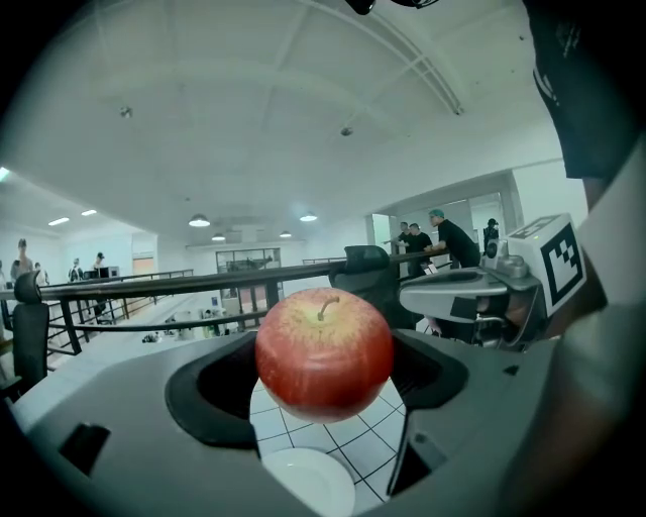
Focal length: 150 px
So how far away from us is the apple at column 324, row 350 in this picture? -> 0.07 metres
Of pixel column 215, row 138 and pixel column 459, row 217, which one is farther from the camera? -> pixel column 459, row 217
From the camera's point of view, is pixel column 412, row 142 or pixel column 427, row 196 farther away? -> pixel column 427, row 196
how far pixel column 444, row 180 from the apple at column 324, row 350 -> 3.59 metres
What's the distance from my viewpoint to pixel column 331, row 153? -> 3.32 metres
How much distance separates the camera from pixel column 444, row 180? -> 2.32 metres
What's the depth to pixel column 452, row 307? -> 0.11 metres
